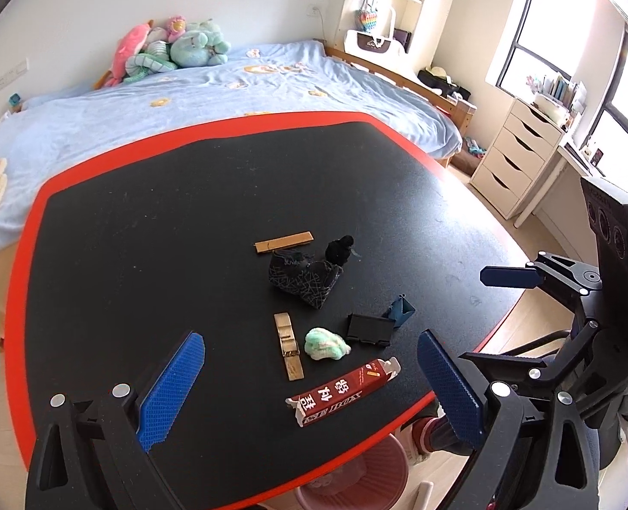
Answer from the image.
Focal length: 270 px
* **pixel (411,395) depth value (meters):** 0.19
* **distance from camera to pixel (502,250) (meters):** 0.34
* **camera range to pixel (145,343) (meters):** 0.18
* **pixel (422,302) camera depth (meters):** 0.26
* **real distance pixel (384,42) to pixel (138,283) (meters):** 1.84
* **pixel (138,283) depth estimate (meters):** 0.21
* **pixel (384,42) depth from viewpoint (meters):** 1.25
